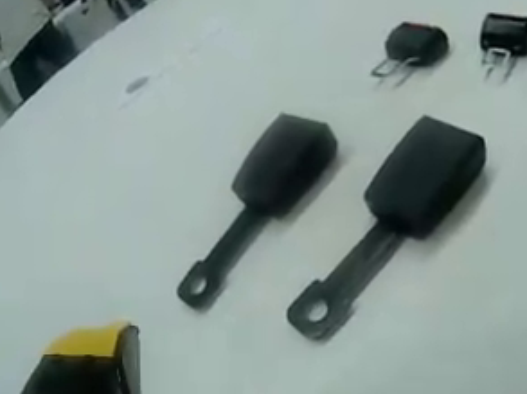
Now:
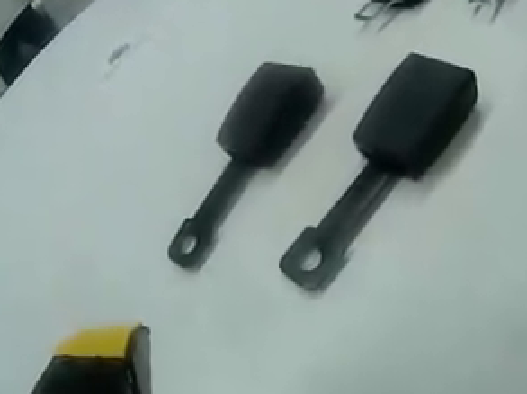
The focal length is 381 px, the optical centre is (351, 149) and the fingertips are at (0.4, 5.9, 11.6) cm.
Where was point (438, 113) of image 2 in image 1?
[446, 177]
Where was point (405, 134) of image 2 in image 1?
[414, 195]
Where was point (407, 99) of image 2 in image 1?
[417, 162]
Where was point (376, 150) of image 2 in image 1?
[385, 210]
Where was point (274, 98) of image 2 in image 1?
[289, 151]
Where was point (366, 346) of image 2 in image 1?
out of view
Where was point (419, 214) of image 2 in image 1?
[425, 273]
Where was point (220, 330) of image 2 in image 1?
[224, 369]
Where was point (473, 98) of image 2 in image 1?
[481, 162]
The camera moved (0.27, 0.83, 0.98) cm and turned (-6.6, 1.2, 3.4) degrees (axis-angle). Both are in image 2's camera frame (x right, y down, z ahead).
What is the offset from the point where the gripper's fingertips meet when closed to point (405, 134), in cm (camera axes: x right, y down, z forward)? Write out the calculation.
Same point in image 1: (414, 195)
Lens distortion: too large to triangulate
Depth ≈ 20.8 cm
Right of the camera = (x − centre x) × depth / focal length = (405 − 351) × 20.8 / 381 = 2.9 cm
Down from the camera = (y − centre y) × depth / focal length = (134 − 149) × 20.8 / 381 = -0.8 cm
Offset = (right, down, depth) − fingertips = (2.9, -0.8, 20.8) − (0.4, 5.9, 11.6) = (2.5, -6.7, 9.2) cm
Is that point where the fingertips would close? no
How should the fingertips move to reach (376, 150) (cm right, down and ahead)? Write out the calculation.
Same point in image 1: (385, 210)
Lens distortion: too large to triangulate
Depth ≈ 21.3 cm
Right of the camera = (x − centre x) × depth / focal length = (376 − 351) × 21.3 / 381 = 1.4 cm
Down from the camera = (y − centre y) × depth / focal length = (150 − 149) × 21.3 / 381 = 0.1 cm
Offset = (right, down, depth) − fingertips = (1.4, 0.1, 21.3) − (0.4, 5.9, 11.6) = (1.0, -5.8, 9.7) cm
Is that point where the fingertips would close? no
